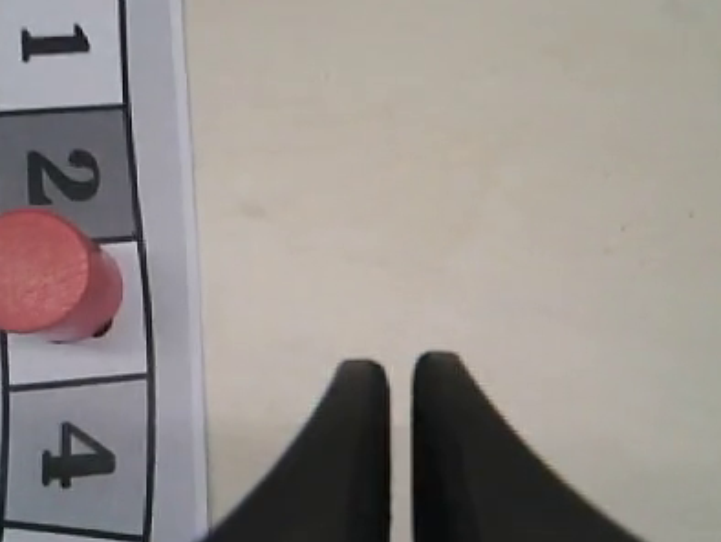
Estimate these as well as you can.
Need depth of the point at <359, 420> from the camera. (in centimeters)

9.8

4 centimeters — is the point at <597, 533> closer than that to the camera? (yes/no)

no

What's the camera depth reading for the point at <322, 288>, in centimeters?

30.9

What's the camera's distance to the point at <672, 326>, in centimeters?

31.9

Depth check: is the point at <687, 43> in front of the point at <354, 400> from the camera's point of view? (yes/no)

no

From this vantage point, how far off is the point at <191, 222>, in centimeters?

30.7

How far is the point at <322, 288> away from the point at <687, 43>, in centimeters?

16.3

